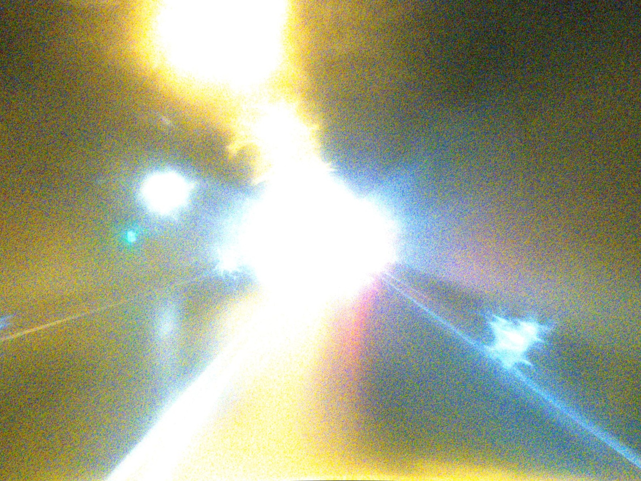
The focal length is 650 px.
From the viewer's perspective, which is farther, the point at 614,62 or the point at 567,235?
the point at 567,235

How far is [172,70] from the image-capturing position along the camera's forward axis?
14661mm

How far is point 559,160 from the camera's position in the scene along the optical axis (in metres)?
11.0

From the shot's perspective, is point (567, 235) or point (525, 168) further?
point (525, 168)

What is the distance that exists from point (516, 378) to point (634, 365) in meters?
1.24

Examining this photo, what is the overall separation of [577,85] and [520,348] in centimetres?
411

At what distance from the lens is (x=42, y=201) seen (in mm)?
14988

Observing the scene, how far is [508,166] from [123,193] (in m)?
12.6

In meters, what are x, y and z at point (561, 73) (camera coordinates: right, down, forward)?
(3.71, -2.45, 9.80)

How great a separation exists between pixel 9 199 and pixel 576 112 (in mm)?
10821

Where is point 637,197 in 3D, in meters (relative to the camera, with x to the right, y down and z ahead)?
(4.06, -0.53, 8.14)

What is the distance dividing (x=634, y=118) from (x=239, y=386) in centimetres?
582

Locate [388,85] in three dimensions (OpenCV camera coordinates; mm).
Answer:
(1714, -3722, 16284)

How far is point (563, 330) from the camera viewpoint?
30.5 ft

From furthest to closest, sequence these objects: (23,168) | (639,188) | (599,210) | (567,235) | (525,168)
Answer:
(23,168)
(525,168)
(567,235)
(599,210)
(639,188)

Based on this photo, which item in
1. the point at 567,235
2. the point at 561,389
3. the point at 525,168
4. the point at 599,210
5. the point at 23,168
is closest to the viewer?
the point at 561,389

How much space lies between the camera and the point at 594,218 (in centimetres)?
959

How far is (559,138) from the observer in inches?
412

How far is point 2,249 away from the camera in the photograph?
13117mm

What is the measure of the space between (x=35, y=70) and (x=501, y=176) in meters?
9.93

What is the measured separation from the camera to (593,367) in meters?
6.53

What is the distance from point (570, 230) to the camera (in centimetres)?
1038

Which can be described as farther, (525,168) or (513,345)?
(525,168)
